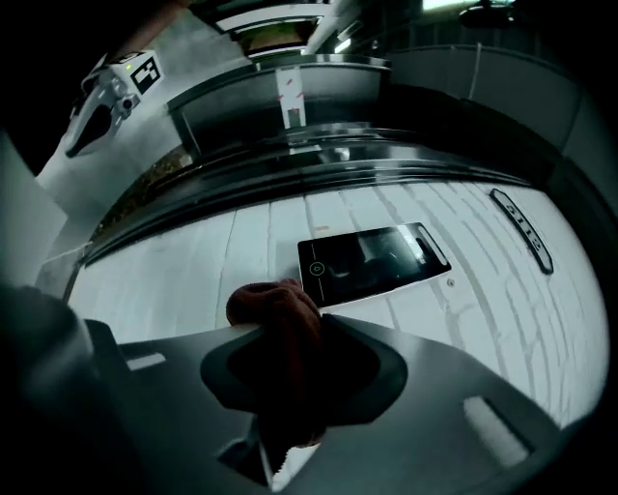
estimated depth of the dark red cloth @ <277, 315> (m): 0.097
estimated depth of point <209, 269> (m): 0.178
estimated depth of point <407, 192> (m): 0.228
estimated depth of point <238, 273> (m): 0.171
